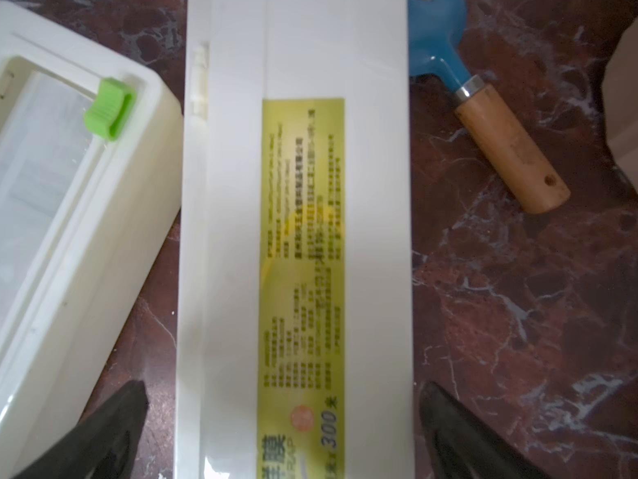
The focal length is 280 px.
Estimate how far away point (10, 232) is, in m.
0.123
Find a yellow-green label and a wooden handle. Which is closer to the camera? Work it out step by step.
Yellow-green label: at (302, 176), depth: about 9.9 cm
Wooden handle: at (520, 163), depth: about 16.4 cm
Compare the depths: 9.9 < 16.4
Answer: yellow-green label
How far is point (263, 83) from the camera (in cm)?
10.1
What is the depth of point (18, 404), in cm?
11.5
